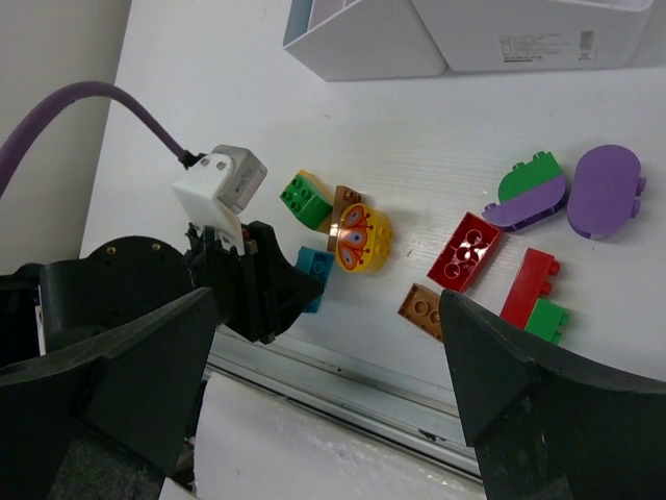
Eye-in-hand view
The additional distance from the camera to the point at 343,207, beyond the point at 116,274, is 18.5 cm.
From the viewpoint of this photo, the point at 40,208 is 64.9 cm away.
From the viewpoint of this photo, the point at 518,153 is 33.9 cm away.
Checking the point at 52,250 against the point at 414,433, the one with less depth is the point at 414,433.
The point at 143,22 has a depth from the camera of 64.1 cm.
